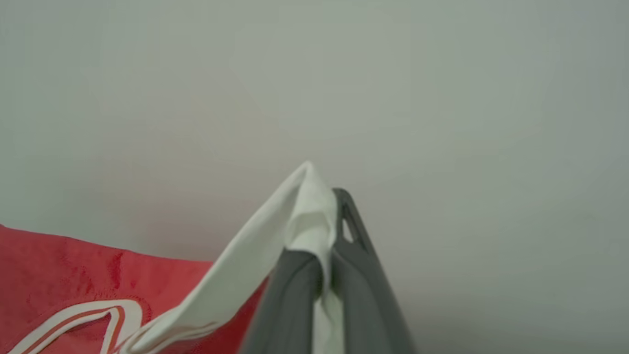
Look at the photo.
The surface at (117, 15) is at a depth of 11.1 in.
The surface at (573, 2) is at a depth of 8.4 in.
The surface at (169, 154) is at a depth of 13.8 in.
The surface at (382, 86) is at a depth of 10.6 in.
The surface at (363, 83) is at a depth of 10.7 in.
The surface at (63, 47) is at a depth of 12.1 in.
